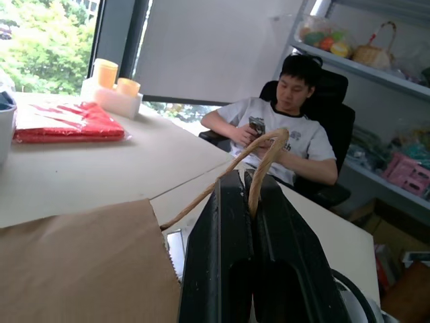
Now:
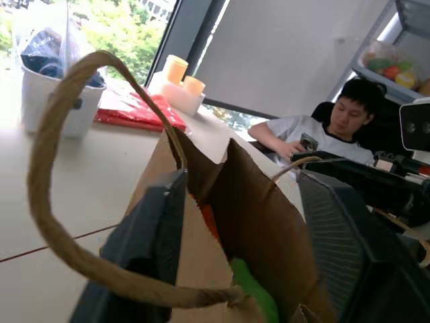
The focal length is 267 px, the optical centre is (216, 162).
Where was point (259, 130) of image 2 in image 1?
[210, 119]
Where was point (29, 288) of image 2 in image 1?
out of view
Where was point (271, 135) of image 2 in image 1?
[223, 122]
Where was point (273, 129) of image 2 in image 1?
[224, 116]
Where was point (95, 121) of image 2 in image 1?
[17, 143]
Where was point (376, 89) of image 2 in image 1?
[312, 63]
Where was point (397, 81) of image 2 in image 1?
[332, 52]
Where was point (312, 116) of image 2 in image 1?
[260, 97]
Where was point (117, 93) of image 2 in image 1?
[43, 108]
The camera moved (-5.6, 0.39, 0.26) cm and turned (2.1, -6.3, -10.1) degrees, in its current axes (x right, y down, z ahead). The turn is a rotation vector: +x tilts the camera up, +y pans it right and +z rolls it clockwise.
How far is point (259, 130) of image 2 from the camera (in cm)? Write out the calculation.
Match in image 1: (210, 119)
Lens distortion: small
Corrected for the turn = (210, 119) rotated by (-2.1, 6.3, 10.1) degrees = (246, 131)
Disparity in x = 246 - 259 = -13 px
Pixels from centre = 246 - 216 = 30 px
Depth = (focal length * move right - pixels from centre * move ahead) / disparity = (267 * (-5.6) - 30 * 0.26) / (-13) = (-1495.2 - 7.8) / (-13) = -1503 / (-13) = 115.6 cm
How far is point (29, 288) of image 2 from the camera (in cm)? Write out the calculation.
Match in image 1: out of view, so can't triangulate
Estimated depth ~ 21.5 cm
